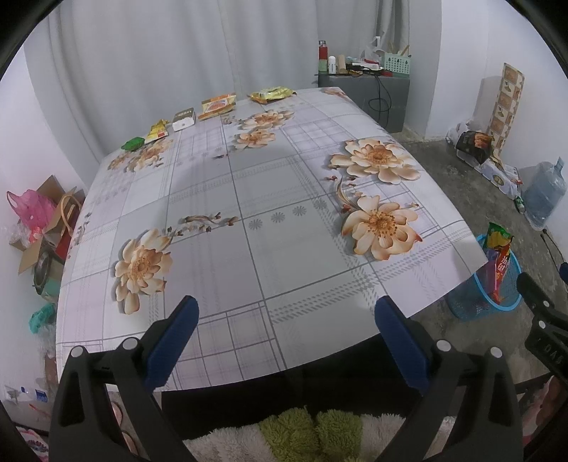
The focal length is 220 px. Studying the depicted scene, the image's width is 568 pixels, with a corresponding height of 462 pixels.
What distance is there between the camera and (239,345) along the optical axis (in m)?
0.160

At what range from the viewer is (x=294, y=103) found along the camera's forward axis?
0.437 m

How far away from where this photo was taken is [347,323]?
6.32 inches

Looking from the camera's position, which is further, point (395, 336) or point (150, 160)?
point (150, 160)

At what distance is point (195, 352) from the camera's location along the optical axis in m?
0.158

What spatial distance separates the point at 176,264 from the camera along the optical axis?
214 mm

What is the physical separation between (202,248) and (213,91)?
1029mm

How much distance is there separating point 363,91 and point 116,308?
4.156 ft

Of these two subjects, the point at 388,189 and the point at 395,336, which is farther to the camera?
the point at 388,189

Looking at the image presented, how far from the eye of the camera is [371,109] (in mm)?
994

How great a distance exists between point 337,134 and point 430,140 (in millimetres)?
1307

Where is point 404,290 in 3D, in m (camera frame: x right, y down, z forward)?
(0.106, 0.044, 0.169)

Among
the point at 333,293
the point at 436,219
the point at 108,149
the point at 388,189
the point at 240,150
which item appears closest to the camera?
the point at 333,293

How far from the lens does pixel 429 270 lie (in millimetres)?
174

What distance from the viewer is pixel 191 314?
0.325 ft

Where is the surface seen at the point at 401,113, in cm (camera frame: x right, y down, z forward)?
(73.3, -79.2, 105.3)

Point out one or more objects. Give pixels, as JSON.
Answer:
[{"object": "blue basket", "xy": [471, 306]}, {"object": "red wrapper", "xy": [503, 271]}]

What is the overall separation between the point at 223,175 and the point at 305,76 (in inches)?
39.08
